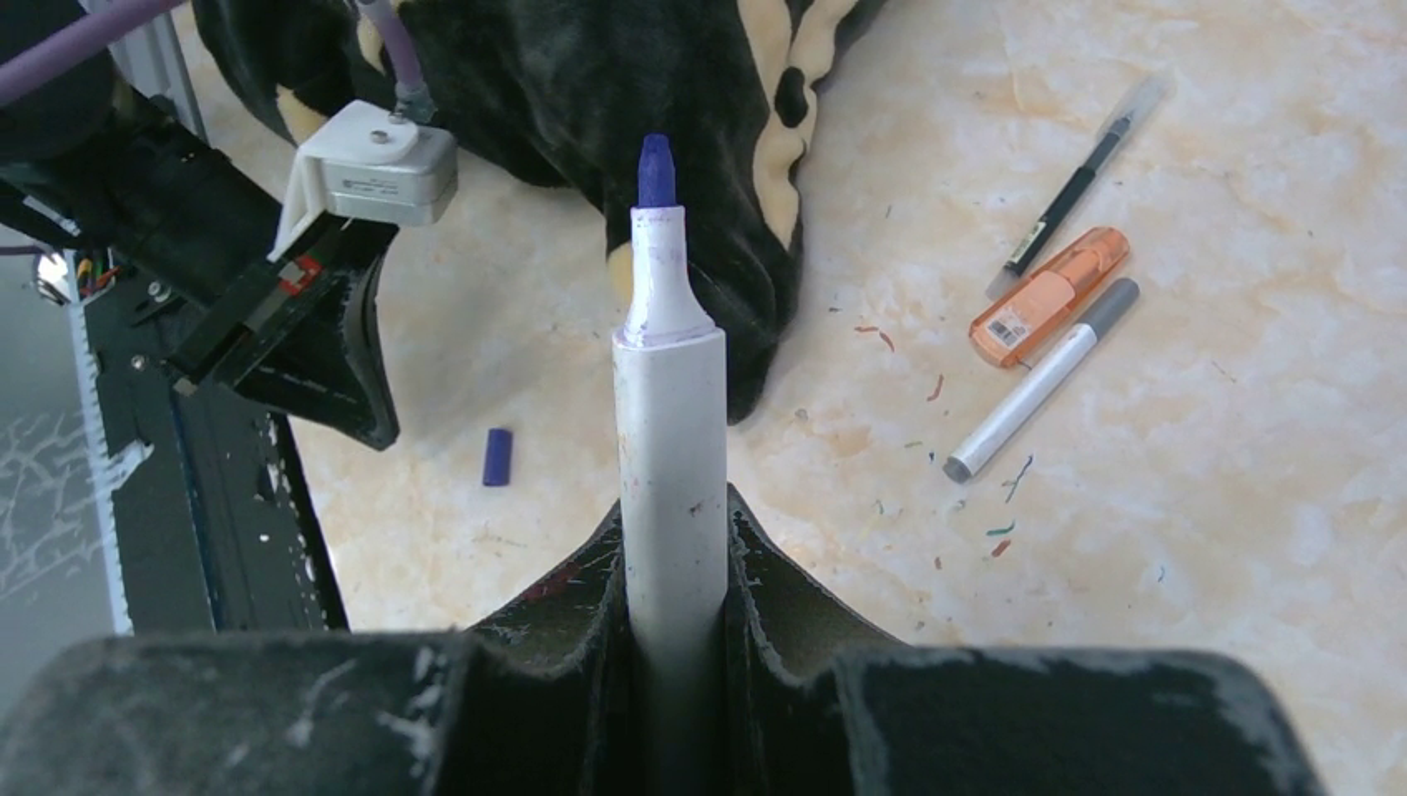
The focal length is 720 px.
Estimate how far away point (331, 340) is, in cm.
32.0
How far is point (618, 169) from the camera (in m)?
0.314
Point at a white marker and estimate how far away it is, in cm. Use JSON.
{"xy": [1110, 305], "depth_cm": 32.5}
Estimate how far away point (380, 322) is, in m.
0.438
